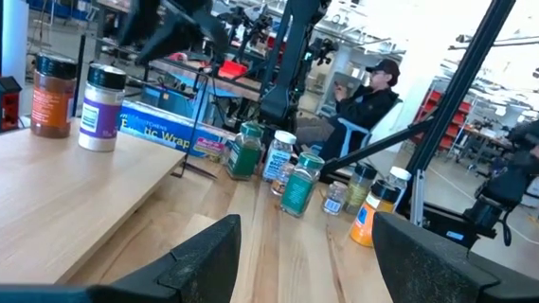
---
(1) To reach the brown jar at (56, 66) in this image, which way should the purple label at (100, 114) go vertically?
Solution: Up.
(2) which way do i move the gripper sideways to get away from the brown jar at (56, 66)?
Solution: Right.
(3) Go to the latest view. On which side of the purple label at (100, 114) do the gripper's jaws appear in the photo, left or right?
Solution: Right.
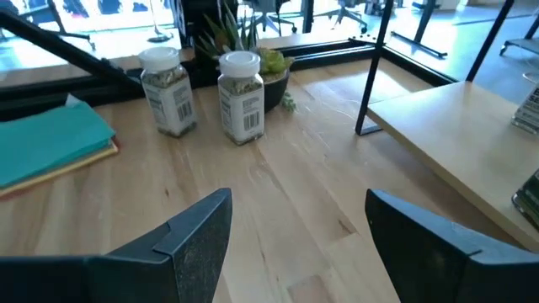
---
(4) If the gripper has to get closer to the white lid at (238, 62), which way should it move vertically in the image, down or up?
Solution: Up.
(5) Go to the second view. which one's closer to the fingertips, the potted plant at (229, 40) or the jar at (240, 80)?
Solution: The jar.
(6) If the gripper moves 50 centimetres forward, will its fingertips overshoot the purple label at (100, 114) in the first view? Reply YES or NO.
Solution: YES.
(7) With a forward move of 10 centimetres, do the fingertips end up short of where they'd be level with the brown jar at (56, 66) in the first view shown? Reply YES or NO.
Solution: YES.
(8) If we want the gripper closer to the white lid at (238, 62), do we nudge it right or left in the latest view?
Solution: Left.
